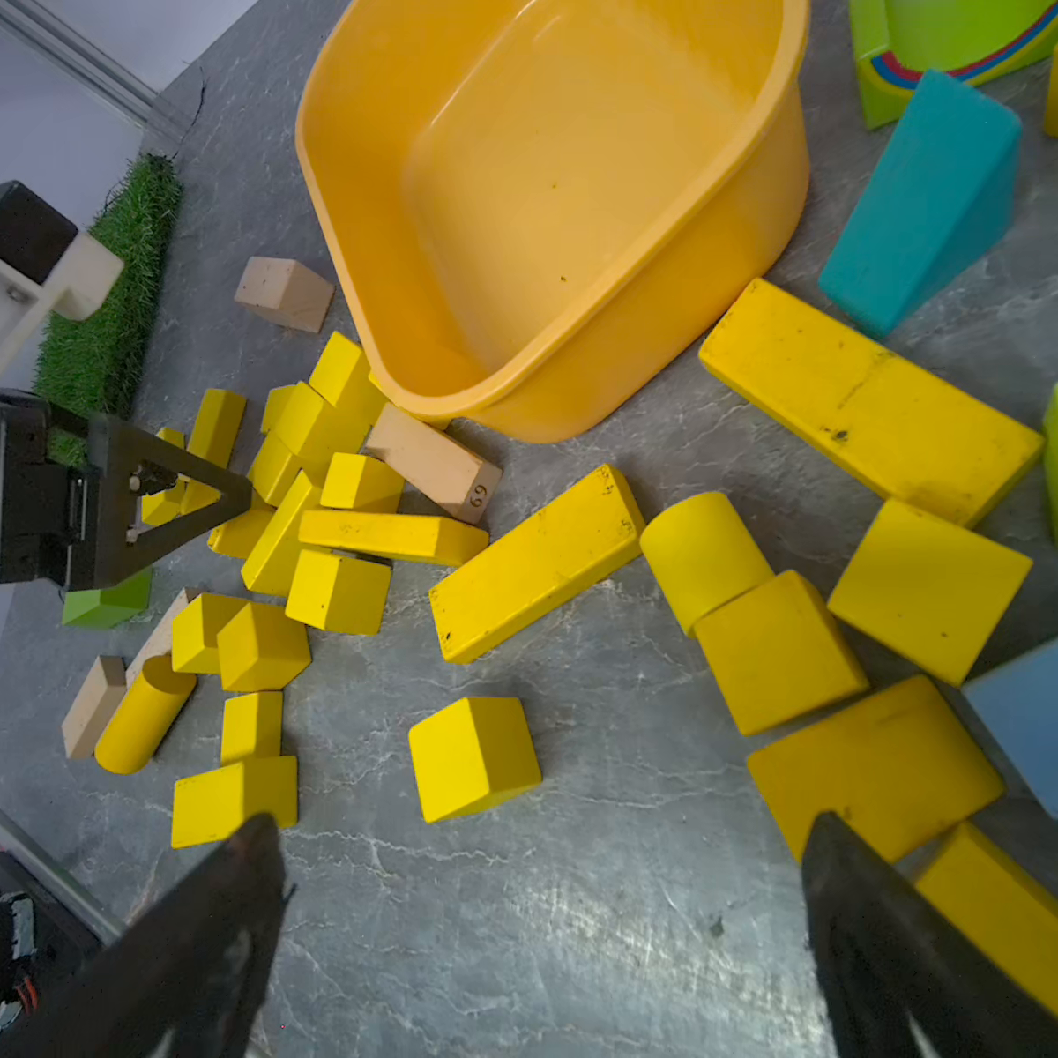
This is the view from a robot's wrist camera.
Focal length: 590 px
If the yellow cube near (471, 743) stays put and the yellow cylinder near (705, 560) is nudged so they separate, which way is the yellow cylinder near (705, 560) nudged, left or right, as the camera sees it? right
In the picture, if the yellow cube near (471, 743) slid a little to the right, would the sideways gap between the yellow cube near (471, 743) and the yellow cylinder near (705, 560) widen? no
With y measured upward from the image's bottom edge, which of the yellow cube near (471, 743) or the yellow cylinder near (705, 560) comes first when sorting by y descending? the yellow cylinder
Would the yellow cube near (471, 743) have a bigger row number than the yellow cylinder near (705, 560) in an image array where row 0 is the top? yes
